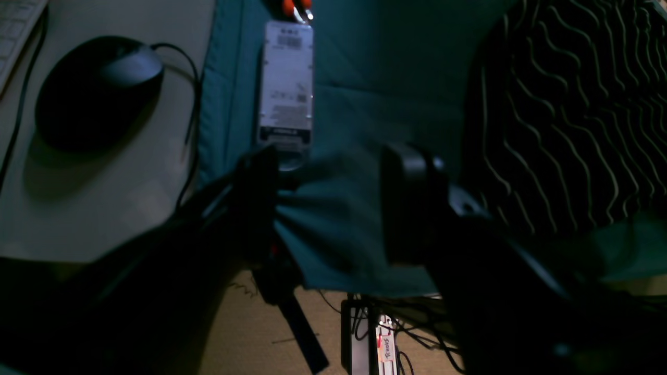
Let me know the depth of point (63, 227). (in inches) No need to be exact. about 8 inches
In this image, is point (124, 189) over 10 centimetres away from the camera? yes
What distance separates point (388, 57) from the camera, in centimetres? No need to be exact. about 31 centimetres
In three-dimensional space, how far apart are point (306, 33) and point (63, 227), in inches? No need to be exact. about 10 inches
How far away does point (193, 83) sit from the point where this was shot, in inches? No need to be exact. about 10 inches
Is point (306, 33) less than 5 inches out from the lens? no
